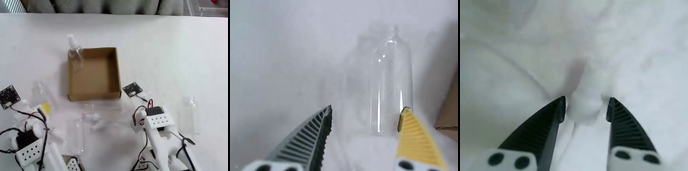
Camera-to-open bottle seen at 390,82 range? Use a full sentence.
Answer:
The distance between the lens and the open bottle seen at 390,82 is 18.0 cm.
Depth reading at the spot at 301,140? Use a full sentence.
Answer:
The picture puts the spot at 301,140 at a depth of 9.1 cm.
Measure the spot at 334,34 to the spot at 301,140, straight line. Use a full sentence.
Answer:
Between the spot at 334,34 and the spot at 301,140, the distance is 13.3 cm.
Estimate the distance from the camera to the spot at 274,20. Tell me briefly.
Answer:
The depth of the spot at 274,20 is 18.5 cm.
I want to know how far the spot at 334,34 is from the camera. Use a full sentence.
Answer:
Looking through the camera, the spot at 334,34 is about 18.7 cm away.
please estimate depth for the spot at 442,73
Use a full sentence.
Answer:
From the viewpoint of this photo, the spot at 442,73 is 18.7 cm away.
